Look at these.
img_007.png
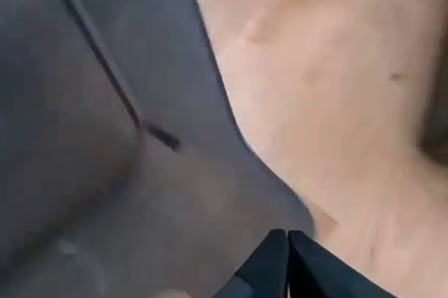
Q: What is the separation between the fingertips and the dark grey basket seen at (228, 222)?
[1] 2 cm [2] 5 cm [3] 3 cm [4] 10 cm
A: 2
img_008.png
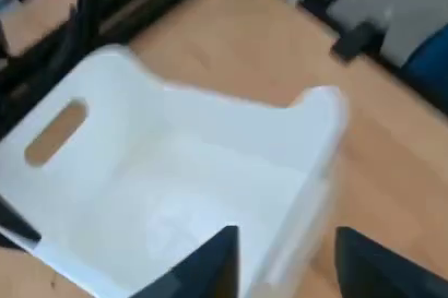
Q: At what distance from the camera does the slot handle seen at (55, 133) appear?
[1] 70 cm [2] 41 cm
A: 2
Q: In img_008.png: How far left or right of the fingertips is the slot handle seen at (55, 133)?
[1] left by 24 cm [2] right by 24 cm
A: 1
